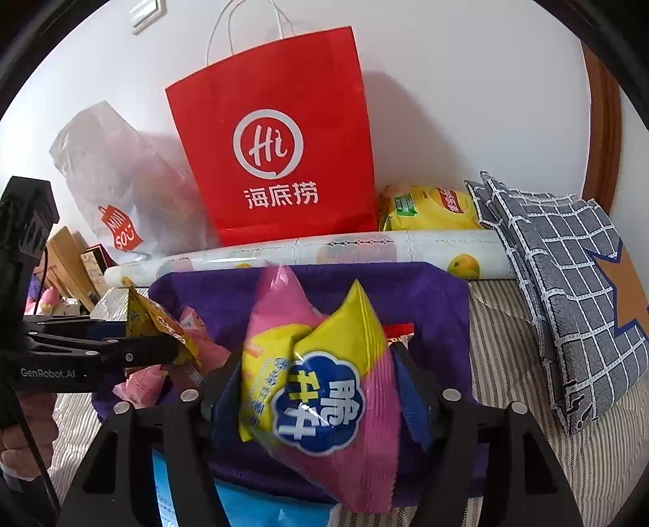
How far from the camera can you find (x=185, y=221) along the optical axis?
333mm

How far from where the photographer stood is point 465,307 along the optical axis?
203 millimetres

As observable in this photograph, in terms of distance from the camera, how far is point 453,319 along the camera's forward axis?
0.184 meters

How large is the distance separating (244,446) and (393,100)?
0.435 meters

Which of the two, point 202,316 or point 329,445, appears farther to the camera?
point 202,316

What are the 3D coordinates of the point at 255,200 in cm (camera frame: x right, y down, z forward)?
(-8.2, -10.3, 29.6)

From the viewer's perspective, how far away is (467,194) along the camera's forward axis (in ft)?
1.037

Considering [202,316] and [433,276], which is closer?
[433,276]

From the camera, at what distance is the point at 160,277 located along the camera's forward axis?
0.956ft

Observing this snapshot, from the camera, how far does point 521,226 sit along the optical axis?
18.5 centimetres

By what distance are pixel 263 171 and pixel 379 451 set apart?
0.935 feet

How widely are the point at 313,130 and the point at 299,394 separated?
240 millimetres

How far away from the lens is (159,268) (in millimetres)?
311

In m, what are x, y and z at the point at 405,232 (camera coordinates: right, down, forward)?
(0.094, -0.056, 0.264)

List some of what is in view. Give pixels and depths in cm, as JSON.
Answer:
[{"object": "tall red paper carrier bag", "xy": [279, 137], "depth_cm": 23.4}, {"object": "translucent white plastic shopping bag", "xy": [118, 182], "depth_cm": 24.2}]

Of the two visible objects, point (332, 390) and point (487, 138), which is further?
point (487, 138)

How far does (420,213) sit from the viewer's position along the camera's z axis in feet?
0.953

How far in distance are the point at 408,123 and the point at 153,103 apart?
17.54 inches
